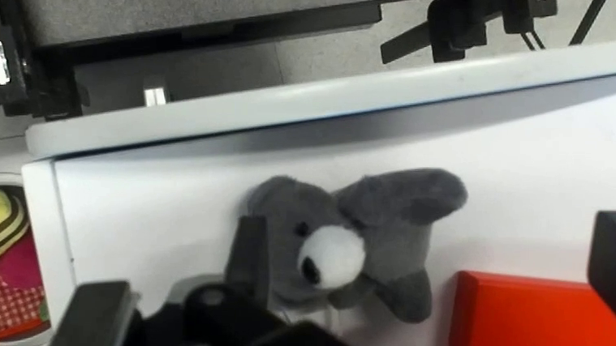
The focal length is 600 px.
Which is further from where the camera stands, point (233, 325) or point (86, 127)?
point (86, 127)

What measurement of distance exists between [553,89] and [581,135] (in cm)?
2.2

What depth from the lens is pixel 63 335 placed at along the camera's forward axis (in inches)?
4.06

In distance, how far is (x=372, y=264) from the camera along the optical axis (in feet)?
0.597

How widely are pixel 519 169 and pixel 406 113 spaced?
0.049 metres

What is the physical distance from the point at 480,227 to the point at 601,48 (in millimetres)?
78

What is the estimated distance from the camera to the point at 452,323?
8.46 inches

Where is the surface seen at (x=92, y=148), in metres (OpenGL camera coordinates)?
(-0.060, 0.007, -0.168)

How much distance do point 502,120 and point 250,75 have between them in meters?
0.819

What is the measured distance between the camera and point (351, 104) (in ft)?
0.508

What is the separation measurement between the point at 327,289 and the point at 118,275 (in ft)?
0.226

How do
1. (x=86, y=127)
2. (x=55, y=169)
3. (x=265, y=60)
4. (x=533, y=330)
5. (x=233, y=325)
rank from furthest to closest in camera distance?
1. (x=265, y=60)
2. (x=533, y=330)
3. (x=55, y=169)
4. (x=86, y=127)
5. (x=233, y=325)

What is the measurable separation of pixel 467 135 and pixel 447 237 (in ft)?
0.122

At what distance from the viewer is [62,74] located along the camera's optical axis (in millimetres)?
349

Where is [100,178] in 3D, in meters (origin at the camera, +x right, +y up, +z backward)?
(-0.065, -0.002, -0.188)

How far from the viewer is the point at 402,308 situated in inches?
7.40

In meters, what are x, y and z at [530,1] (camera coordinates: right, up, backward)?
(0.112, 0.087, -0.297)

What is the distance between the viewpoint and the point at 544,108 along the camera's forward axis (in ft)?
0.699

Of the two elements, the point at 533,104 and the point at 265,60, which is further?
the point at 265,60

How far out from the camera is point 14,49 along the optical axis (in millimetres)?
258

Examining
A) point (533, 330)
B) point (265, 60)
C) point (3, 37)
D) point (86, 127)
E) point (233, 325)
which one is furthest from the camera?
point (265, 60)

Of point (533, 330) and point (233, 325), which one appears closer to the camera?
point (233, 325)

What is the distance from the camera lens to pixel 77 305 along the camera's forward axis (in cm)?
11.2
